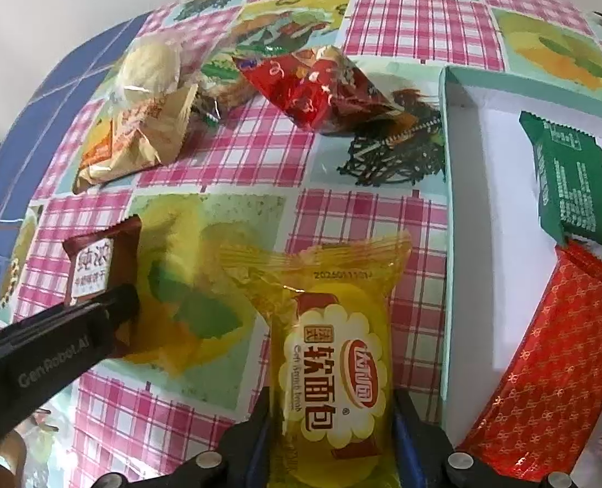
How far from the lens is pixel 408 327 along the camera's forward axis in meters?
0.141

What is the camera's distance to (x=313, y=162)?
191 millimetres

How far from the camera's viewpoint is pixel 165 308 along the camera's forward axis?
0.572ft

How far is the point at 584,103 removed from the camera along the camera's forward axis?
0.144 m

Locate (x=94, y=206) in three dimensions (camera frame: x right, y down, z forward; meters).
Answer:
(-0.158, -0.035, 0.227)

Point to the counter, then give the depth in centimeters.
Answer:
[413, 23], 22.9 centimeters

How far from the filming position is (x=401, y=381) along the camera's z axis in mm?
132

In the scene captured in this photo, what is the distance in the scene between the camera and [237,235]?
0.596 ft

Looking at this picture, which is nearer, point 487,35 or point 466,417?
point 466,417

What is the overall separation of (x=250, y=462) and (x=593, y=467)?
6.16 inches

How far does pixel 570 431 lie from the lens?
0.303 feet

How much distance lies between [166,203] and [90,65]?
1.242 ft

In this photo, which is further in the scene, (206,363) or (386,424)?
(206,363)

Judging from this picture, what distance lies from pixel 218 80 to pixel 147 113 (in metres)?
0.055

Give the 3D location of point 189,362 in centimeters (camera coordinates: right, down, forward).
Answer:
(-5.7, 5.7, 15.7)

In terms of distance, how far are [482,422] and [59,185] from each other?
1.182ft

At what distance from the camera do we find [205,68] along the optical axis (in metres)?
0.230

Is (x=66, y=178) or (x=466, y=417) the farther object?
(x=66, y=178)
